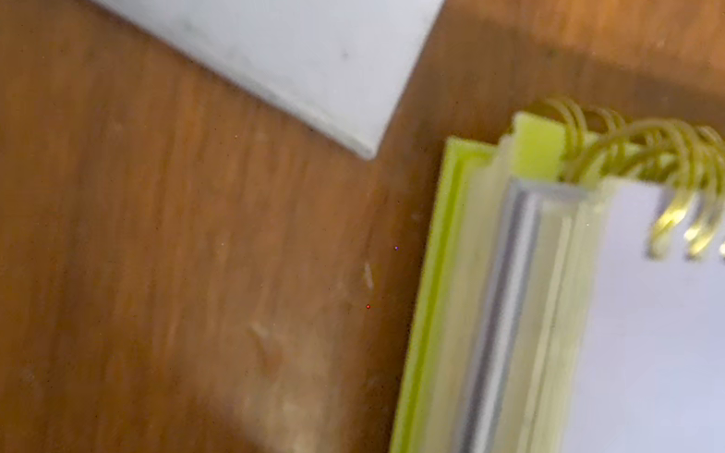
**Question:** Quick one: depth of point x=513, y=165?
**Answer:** 80 millimeters

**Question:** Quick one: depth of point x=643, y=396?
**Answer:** 81 millimeters

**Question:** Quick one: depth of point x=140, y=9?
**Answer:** 66 millimeters

